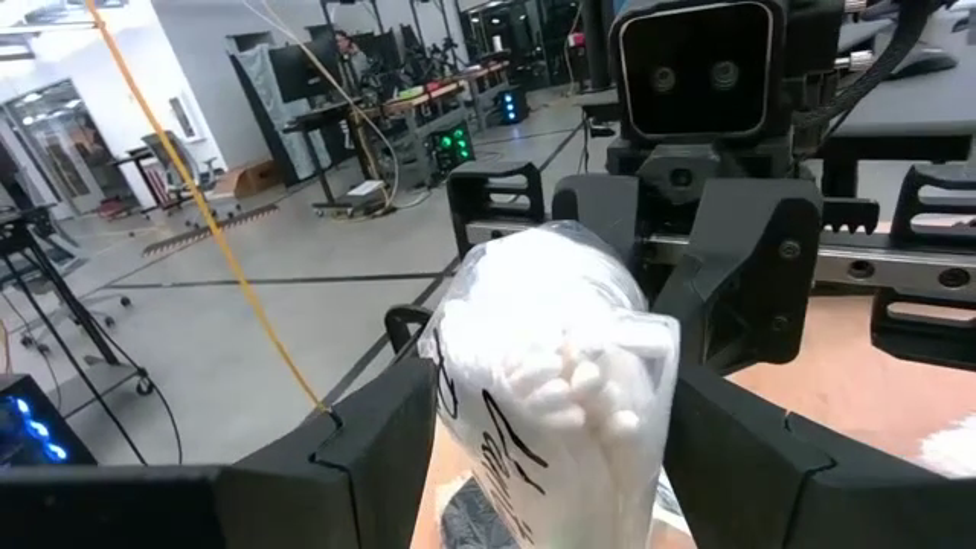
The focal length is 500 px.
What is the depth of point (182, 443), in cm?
206.4
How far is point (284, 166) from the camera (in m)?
5.787
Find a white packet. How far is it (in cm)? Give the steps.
Location: (551, 348)
Opposite edges: (439, 385), (673, 385)
Apparent size = 673 - 439 = 234 px
True size ≈ 4.3 cm
Distance from the camera = focal length · true size / apparent size = 500 · 4.3 / 234 = 9.2 cm
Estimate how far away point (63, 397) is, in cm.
242.0
